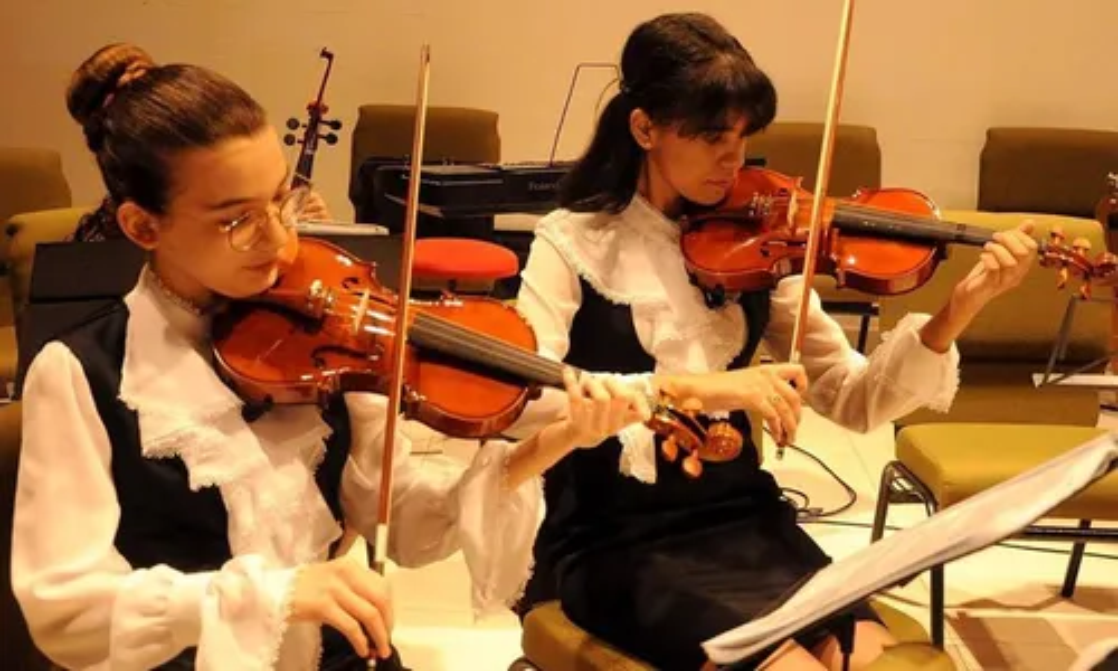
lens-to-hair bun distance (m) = 2.38
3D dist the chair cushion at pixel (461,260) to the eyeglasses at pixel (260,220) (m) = 2.39
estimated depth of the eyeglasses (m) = 2.33
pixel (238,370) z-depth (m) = 2.38
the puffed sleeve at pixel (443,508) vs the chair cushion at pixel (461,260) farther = chair cushion
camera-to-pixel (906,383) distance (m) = 2.87
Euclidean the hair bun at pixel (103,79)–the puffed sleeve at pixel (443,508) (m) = 0.68
